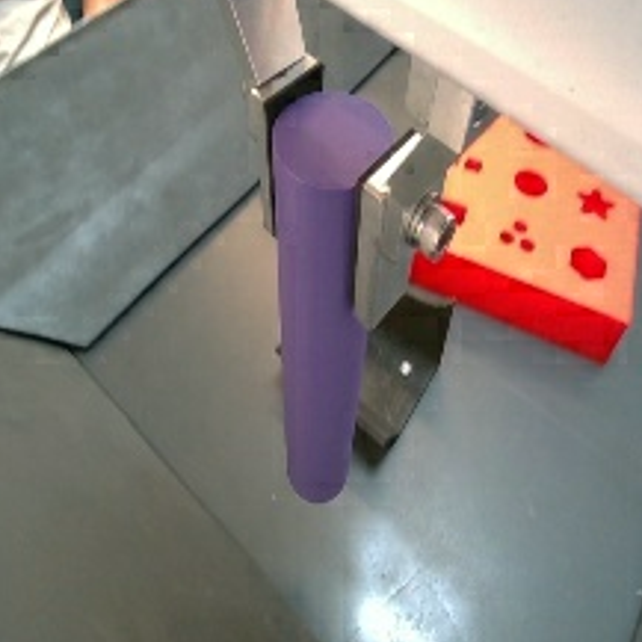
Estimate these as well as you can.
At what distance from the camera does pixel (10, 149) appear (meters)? 0.452 m
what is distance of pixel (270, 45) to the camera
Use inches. 4.9 in
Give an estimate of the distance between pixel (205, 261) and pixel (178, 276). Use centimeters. 3.3 cm
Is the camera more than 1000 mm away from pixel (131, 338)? no
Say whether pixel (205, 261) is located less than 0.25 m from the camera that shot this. no
